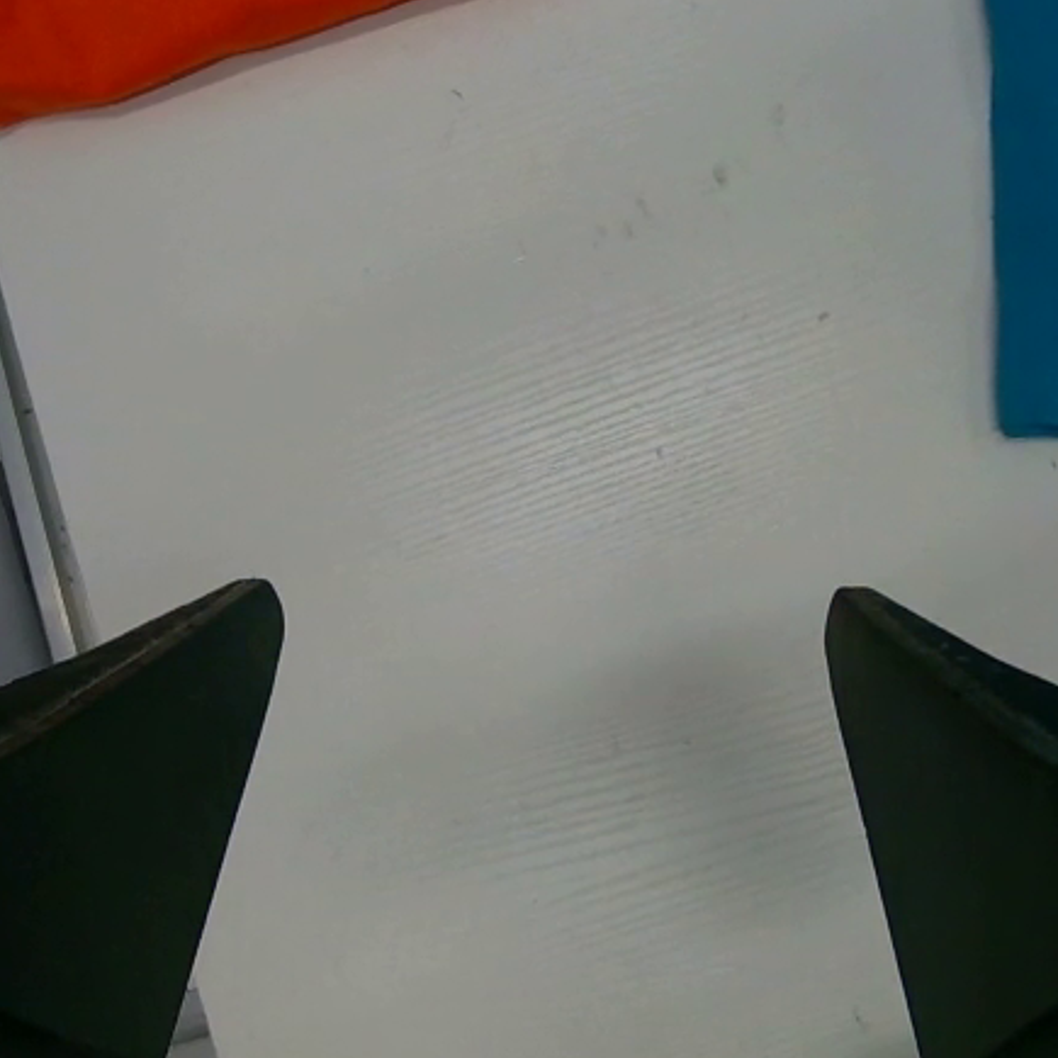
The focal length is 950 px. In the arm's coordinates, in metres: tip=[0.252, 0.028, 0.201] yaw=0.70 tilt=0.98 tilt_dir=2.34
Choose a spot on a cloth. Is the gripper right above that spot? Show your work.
Cloth: at (64, 1)
Where the gripper would land: (626, 596)
Error right in the image ~ -0.206 m
Error up in the image ~ 0.219 m
Image right, in the arm's axes = (cos(yaw), sin(yaw)) = (cos(0.70), sin(0.70)) = (0.765, 0.644)
Image up, in the arm's axes = (-sin(yaw), cos(yaw)) = (-0.644, 0.765)
Move = error right * image right + error up * image up = -0.206 * (0.765, 0.644) + 0.219 * (-0.644, 0.765) = (-0.299, 0.035) m
Target = tip + move = (0.252, 0.028) + (-0.299, 0.035) = (-0.047, 0.063) m
Length of the move = sqrt((-0.299)**2 + 0.035**2) = 0.301 m
Lined up (within 0.02 m)? 0.301 >= 0.02, so no
